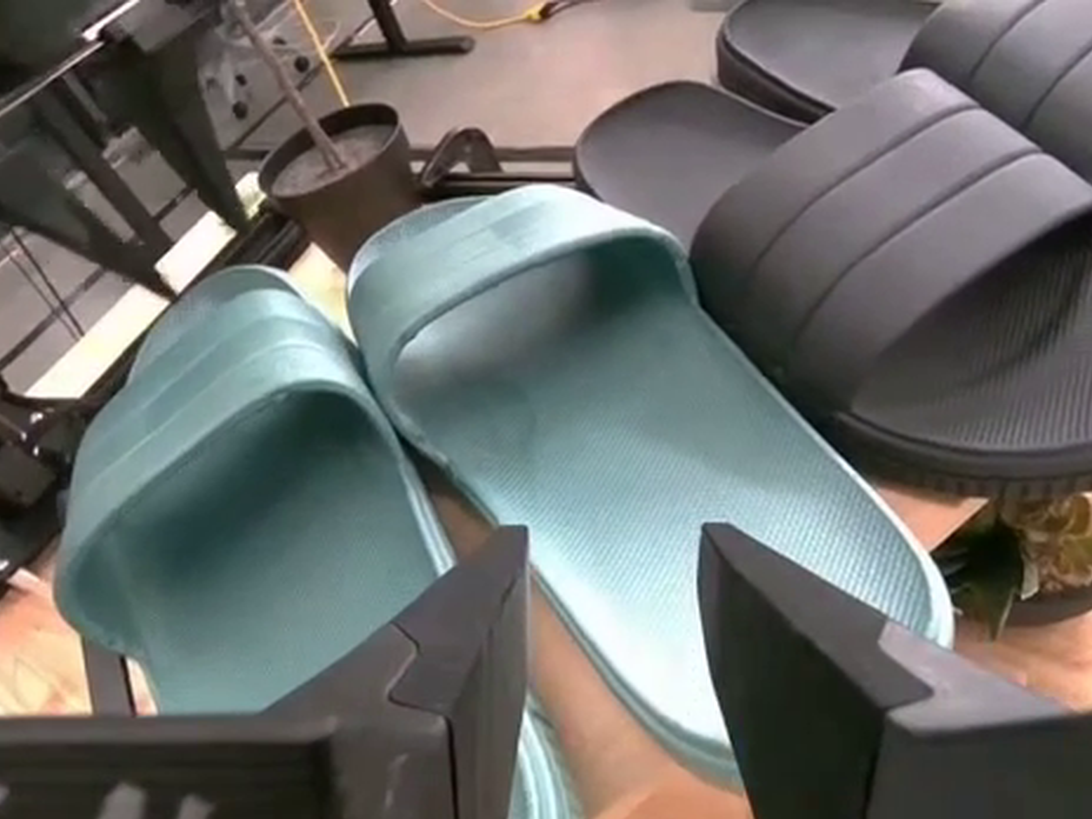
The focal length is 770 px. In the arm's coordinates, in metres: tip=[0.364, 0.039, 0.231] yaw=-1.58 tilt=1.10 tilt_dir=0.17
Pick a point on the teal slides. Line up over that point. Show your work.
Teal slides: pixel (584, 401)
Going straight down, the gripper lands at: (717, 725)
Error right in the image ≈ -0.026 m
Error up in the image ≈ 0.101 m
Image right, in the arm's axes = (cos(yaw), sin(yaw)) = (cos(-1.58), sin(-1.58)) = (-0.009, -1.000)
Image up, in the arm's axes = (-sin(yaw), cos(yaw)) = (1.000, -0.009)
Move = error right * image right + error up * image up = -0.026 * (-0.009, -1.000) + 0.101 * (1.000, -0.009) = (0.101, 0.025) m
Goal = tip + move = (0.364, 0.039) + (0.101, 0.025) = (0.465, 0.064) m
Distance to move = sqrt(0.101^2 + 0.025^2) = 0.104 m
Already lined up (within 0.02 m)? 0.104 >= 0.02, so no
